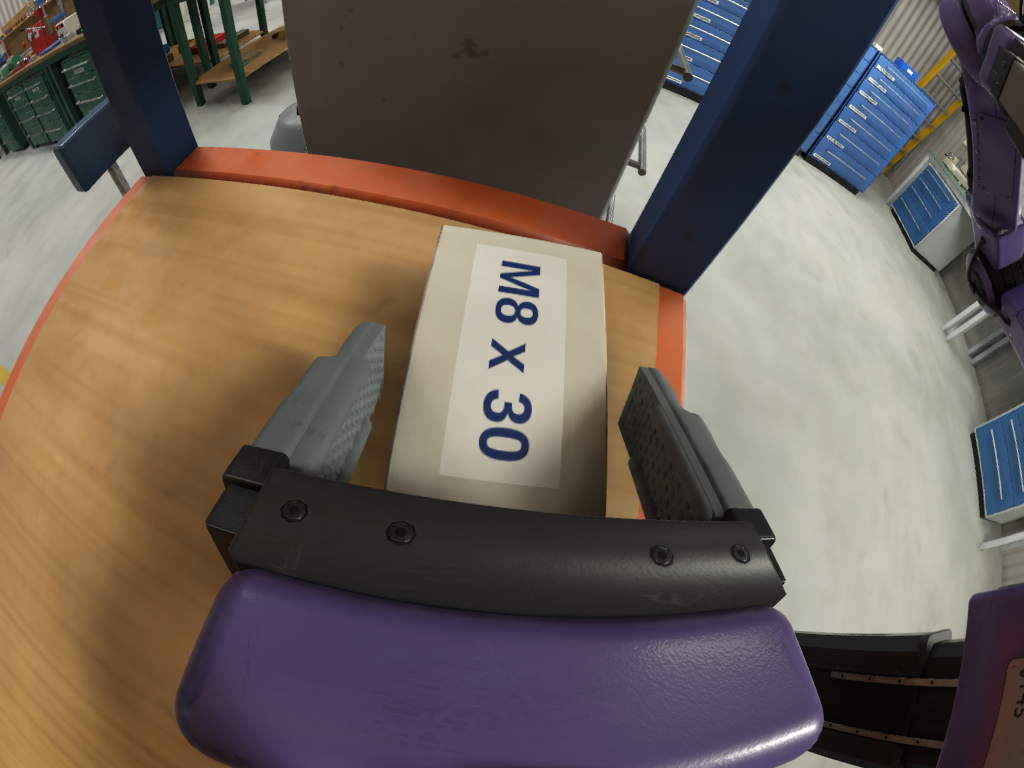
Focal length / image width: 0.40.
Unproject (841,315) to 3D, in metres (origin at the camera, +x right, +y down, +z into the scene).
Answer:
(1.830, -0.381, 1.743)

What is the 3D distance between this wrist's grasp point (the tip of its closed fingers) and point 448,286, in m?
0.044

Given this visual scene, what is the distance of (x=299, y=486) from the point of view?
61 mm

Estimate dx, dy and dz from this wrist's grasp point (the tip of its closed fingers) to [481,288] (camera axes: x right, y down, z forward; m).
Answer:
(-0.011, -0.036, 0.008)

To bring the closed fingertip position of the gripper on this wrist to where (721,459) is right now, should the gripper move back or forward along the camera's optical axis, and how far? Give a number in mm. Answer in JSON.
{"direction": "back", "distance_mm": 47}

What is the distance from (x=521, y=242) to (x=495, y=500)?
11.1 centimetres

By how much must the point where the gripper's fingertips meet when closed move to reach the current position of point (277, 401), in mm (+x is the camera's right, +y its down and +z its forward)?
(-114, 11, 25)

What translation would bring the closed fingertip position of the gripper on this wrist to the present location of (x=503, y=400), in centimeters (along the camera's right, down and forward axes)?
(-0.2, 0.8, -1.0)

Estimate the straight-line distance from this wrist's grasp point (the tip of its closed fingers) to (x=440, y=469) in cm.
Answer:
4.5

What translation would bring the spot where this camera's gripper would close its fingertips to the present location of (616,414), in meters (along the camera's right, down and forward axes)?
(0.054, 0.018, 0.051)

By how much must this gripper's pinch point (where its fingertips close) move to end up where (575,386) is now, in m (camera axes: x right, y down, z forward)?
(0.024, 0.004, -0.003)

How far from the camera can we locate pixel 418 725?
3.4 cm

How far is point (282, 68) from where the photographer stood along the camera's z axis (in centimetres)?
197.3

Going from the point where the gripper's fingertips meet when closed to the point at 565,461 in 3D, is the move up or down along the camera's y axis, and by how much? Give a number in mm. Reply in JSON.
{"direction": "down", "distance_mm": 29}

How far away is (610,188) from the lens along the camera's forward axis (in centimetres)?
35.1

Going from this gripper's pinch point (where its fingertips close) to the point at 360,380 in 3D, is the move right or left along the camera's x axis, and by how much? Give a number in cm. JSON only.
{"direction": "left", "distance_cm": 4.2}

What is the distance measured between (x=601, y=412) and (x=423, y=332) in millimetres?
72

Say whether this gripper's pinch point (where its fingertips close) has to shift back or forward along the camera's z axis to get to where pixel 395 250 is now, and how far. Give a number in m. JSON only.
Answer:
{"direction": "forward", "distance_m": 0.072}

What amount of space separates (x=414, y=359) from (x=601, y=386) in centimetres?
7.0

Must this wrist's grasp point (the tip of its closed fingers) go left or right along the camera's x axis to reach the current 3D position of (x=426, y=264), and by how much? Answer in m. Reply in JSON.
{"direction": "left", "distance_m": 0.048}
